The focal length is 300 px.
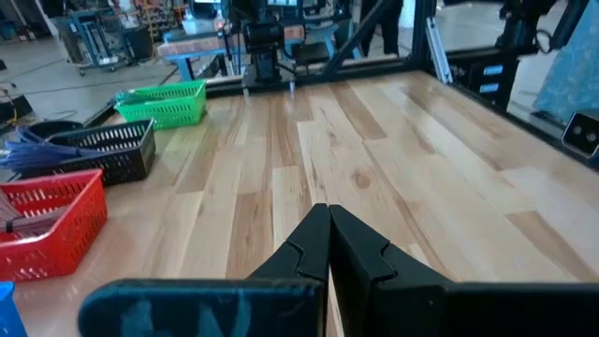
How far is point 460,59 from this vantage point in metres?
0.72

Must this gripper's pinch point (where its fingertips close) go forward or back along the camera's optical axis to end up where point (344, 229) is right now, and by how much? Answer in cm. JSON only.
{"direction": "back", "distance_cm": 2.6}

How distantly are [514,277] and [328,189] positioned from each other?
196 millimetres

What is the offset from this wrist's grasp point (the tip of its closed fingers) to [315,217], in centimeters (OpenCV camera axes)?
(-0.6, -0.5, -1.7)

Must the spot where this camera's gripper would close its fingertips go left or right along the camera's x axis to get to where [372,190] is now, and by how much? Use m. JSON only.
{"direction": "right", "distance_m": 0.071}

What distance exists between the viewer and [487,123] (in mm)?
459

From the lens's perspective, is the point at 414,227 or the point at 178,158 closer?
the point at 414,227

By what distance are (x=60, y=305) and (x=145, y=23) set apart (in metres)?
5.53

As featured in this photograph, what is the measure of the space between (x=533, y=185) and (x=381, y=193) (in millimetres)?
162

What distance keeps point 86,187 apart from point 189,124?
0.945 feet

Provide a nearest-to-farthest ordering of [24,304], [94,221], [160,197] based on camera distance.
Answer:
[24,304], [94,221], [160,197]

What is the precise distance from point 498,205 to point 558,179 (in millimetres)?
89

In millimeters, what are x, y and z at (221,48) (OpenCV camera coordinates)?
(-465, -714, 1751)

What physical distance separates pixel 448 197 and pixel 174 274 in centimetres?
28.8

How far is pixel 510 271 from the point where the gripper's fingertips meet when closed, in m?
0.21

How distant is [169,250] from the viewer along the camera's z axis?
305 millimetres

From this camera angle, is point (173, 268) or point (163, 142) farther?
point (163, 142)

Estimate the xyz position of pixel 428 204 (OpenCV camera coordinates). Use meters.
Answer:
(0.134, 0.035, 0.320)

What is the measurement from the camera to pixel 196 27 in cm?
175.5

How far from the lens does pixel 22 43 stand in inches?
184.74

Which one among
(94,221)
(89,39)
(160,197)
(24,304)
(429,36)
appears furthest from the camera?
(89,39)

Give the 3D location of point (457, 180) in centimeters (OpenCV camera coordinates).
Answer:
(18.0, 1.0, 34.8)

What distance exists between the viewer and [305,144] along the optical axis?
1.528 feet

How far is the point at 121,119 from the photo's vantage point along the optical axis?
654 mm

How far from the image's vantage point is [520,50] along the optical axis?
0.72 metres

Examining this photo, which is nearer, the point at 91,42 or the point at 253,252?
the point at 253,252

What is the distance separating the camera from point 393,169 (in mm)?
382
